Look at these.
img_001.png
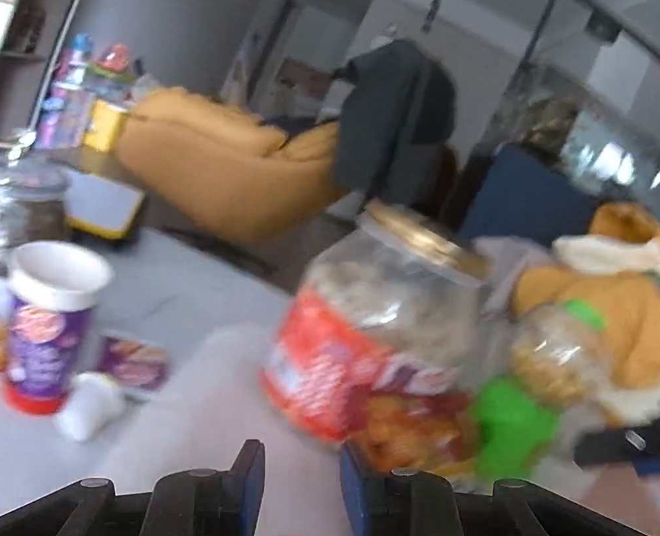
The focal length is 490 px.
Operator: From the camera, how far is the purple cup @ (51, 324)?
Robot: 31 cm
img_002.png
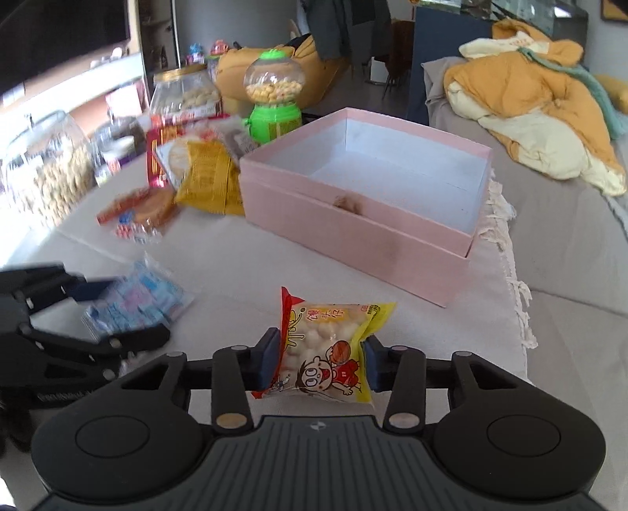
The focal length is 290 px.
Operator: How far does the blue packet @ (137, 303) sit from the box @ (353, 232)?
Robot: 17 cm
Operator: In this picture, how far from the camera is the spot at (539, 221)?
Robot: 42 cm
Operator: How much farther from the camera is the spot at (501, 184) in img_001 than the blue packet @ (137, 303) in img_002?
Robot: 129 cm
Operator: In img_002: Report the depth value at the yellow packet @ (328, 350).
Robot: 13 cm
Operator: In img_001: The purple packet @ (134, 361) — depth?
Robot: 45 cm
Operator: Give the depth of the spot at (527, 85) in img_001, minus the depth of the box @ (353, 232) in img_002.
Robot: 135 cm
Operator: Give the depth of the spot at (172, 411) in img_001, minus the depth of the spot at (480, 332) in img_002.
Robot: 6 cm
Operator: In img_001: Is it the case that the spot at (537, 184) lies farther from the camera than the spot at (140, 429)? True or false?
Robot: True
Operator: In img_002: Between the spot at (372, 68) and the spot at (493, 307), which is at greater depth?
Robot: The spot at (372, 68)
